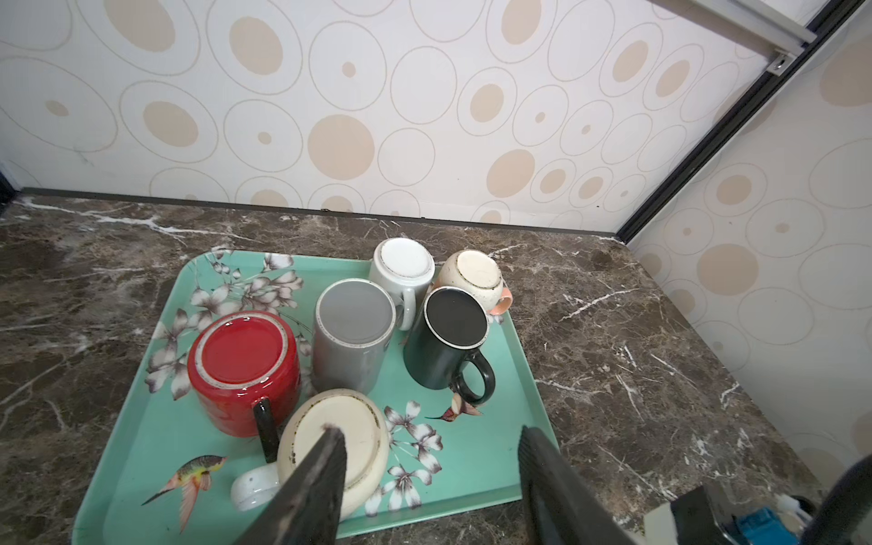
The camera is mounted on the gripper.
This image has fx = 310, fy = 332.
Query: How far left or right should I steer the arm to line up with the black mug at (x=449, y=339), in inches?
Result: 0.9 inches right, more or less.
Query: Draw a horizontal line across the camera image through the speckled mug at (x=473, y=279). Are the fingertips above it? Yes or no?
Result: No.
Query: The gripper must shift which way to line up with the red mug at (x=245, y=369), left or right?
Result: My answer: left.
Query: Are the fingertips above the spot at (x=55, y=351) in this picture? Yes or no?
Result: No.
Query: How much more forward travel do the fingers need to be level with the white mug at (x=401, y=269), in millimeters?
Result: About 286 millimeters along the axis.
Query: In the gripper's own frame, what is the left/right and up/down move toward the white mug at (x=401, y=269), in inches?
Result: The gripper should go 1.4 inches left and 3.2 inches down.
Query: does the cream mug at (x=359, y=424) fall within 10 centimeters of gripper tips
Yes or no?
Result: no
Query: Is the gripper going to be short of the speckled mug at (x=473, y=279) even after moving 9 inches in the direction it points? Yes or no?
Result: yes
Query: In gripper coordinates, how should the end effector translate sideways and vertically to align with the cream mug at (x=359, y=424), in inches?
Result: The sideways and vertical offset from the gripper's axis to the cream mug at (x=359, y=424) is 2.3 inches left and 5.0 inches down.
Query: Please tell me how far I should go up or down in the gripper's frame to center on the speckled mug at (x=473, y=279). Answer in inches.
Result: It's 3.8 inches down.
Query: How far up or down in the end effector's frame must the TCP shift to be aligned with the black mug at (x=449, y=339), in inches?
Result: Move the gripper 4.6 inches down.
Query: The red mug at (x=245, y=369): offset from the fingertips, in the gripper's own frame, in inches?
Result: The fingertips will meet the red mug at (x=245, y=369) after a gripper-frame move of 6.1 inches left, 3.8 inches down and 5.4 inches forward.
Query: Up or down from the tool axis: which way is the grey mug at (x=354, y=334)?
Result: In the gripper's frame, pointing straight at the grey mug at (x=354, y=334) requires the gripper to move down.
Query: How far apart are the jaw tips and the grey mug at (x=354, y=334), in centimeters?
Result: About 19.3 centimeters straight-line.
